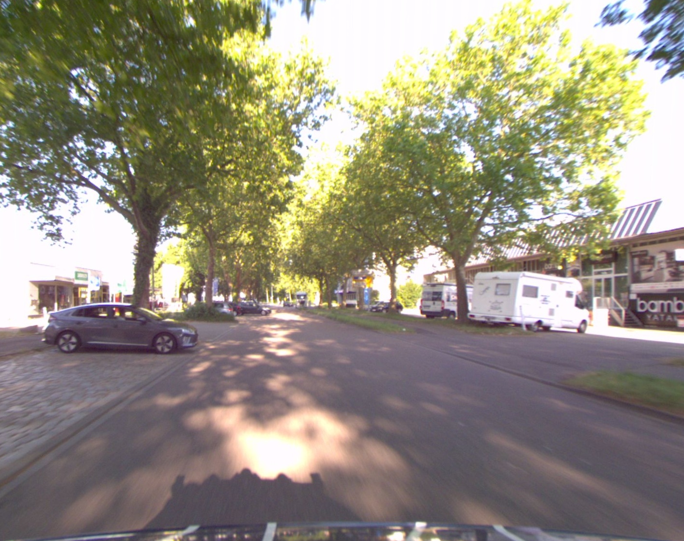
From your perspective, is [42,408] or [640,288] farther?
[640,288]

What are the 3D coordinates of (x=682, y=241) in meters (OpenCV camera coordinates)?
(19.70, -1.52, 30.31)

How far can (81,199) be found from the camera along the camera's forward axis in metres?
16.4

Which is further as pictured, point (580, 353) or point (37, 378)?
point (580, 353)

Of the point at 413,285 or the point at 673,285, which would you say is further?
the point at 413,285

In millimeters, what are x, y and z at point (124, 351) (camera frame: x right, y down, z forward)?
(-6272, 2275, 11562)

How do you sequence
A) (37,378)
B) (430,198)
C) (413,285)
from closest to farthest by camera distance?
(37,378)
(430,198)
(413,285)

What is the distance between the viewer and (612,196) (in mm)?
21942

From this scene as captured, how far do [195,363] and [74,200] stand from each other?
34.0 ft

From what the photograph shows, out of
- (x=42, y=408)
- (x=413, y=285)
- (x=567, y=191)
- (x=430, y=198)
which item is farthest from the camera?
(x=413, y=285)

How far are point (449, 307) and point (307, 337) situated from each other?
1580 cm

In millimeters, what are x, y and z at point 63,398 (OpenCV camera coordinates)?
(-4742, 2150, 6628)

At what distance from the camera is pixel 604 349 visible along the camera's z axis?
47.5ft

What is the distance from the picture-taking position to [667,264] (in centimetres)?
3129

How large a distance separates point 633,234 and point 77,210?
110ft

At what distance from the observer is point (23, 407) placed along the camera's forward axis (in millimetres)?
5925

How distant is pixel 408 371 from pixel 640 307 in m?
29.1

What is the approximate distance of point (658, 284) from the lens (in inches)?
1255

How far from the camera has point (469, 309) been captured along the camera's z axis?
23.9 metres

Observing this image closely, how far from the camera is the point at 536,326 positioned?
22.2m

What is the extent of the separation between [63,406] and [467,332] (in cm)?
1770

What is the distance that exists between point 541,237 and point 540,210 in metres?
1.92

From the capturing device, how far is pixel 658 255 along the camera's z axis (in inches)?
1260
